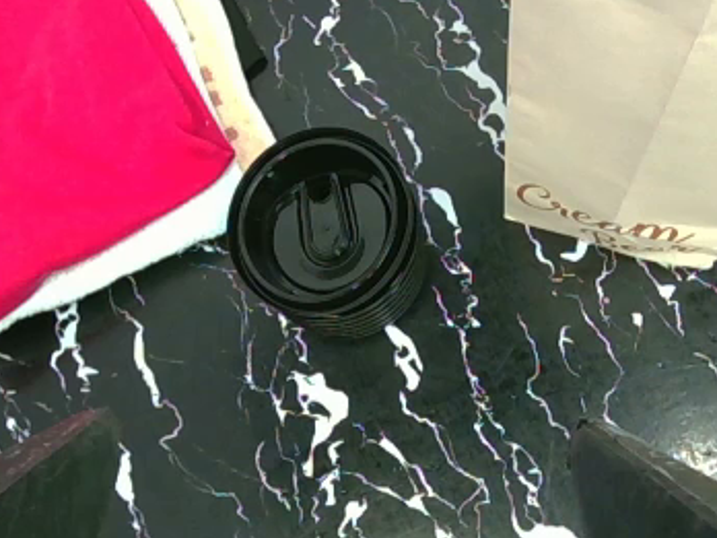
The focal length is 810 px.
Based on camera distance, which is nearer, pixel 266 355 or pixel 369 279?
pixel 369 279

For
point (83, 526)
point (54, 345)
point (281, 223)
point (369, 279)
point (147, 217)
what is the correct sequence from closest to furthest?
point (83, 526) < point (369, 279) < point (281, 223) < point (147, 217) < point (54, 345)

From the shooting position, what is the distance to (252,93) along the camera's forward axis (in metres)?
0.505

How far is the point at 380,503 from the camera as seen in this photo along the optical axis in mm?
421

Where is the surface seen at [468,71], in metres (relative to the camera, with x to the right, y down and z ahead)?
(0.064, -0.114, 0.477)

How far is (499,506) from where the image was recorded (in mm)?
408

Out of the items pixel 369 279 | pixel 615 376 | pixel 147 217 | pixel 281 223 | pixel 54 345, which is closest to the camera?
pixel 369 279

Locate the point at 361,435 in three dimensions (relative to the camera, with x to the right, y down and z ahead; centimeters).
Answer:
(0.2, 9.1, 43.3)

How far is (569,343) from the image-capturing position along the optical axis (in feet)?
1.387

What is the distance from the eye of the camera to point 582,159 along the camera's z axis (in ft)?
1.086

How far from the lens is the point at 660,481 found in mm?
107

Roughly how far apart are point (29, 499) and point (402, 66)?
0.414m

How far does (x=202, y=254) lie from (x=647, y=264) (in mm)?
252

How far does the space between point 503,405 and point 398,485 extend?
0.231 ft

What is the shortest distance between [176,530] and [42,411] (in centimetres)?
11.4

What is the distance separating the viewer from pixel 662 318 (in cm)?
41.7

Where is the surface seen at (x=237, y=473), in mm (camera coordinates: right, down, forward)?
(-68, 114, 442)

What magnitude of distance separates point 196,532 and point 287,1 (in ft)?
1.074

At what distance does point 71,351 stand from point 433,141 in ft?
0.823

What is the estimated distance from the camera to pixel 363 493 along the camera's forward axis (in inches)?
16.69

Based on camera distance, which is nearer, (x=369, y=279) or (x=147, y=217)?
(x=369, y=279)

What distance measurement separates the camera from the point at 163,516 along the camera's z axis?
0.444m

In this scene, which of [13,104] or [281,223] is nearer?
[281,223]
